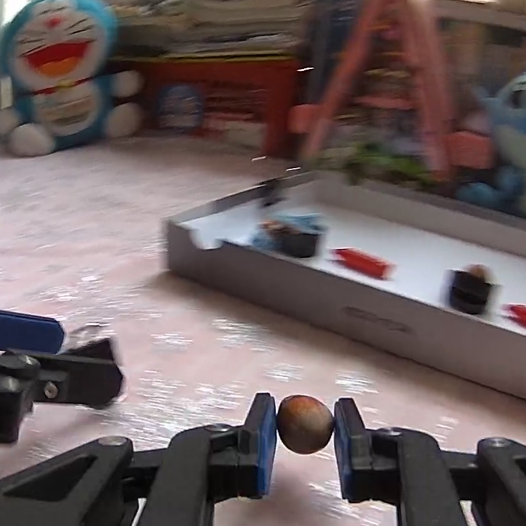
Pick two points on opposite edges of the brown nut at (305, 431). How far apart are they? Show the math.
True span ≈ 1.6 cm
Opposite edges: (305, 395), (305, 454)
Span in pixels = 454 − 395 = 59 px
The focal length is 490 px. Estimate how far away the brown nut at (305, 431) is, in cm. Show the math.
Depth = focal length × true span ÷ span in pixels = 490 × 1.6 ÷ 59 = 13.3 cm
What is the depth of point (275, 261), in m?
0.27
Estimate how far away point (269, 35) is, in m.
0.56
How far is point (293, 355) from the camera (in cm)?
24.4
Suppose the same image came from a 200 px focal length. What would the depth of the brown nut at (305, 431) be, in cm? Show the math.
Depth = focal length × true span ÷ span in pixels = 200 × 1.6 ÷ 59 = 5.4 cm
